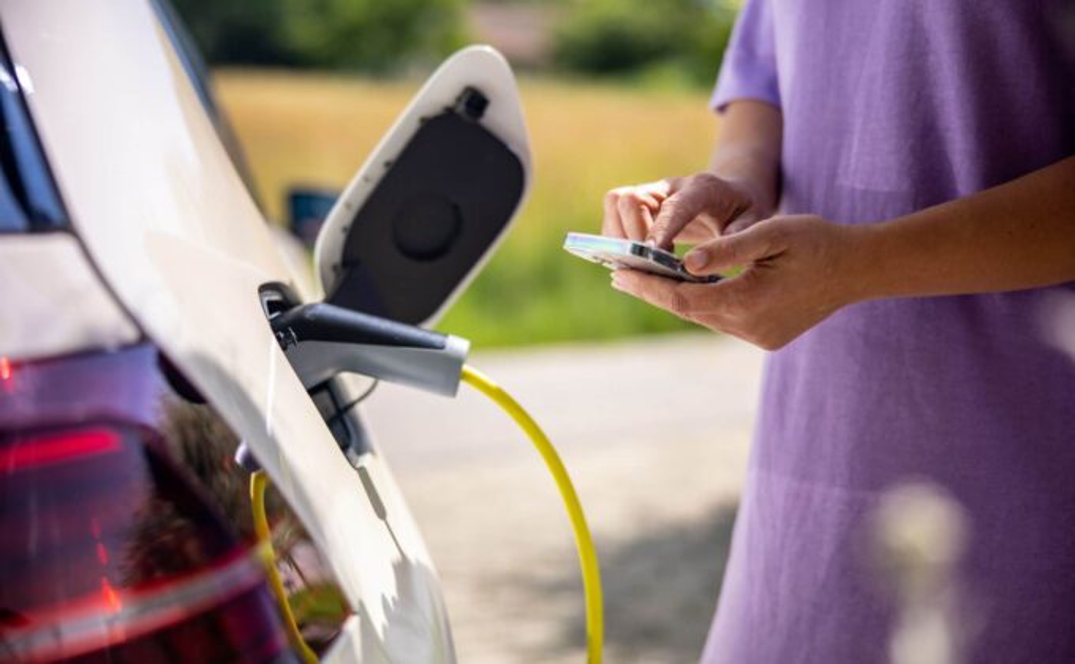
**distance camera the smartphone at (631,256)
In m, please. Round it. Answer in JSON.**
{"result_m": 1.6}

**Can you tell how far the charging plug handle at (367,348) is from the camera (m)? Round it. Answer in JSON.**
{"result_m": 1.7}

